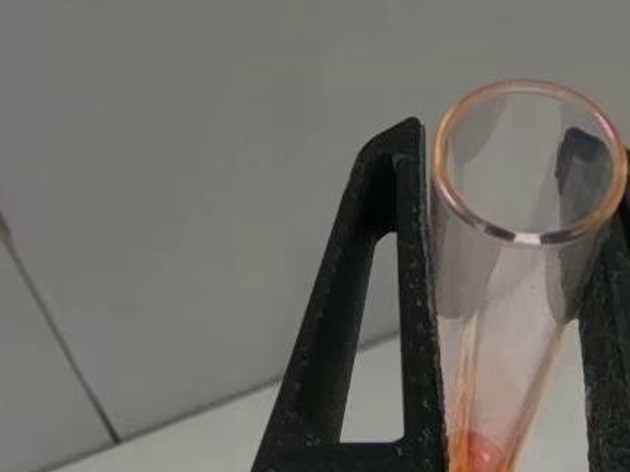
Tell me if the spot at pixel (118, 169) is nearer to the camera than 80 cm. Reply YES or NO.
YES
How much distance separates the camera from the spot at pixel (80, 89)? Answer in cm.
36.7 cm
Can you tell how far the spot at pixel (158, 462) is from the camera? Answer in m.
0.498 m
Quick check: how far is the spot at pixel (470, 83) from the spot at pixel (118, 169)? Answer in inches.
6.3 in
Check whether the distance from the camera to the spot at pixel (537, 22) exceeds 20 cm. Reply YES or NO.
YES
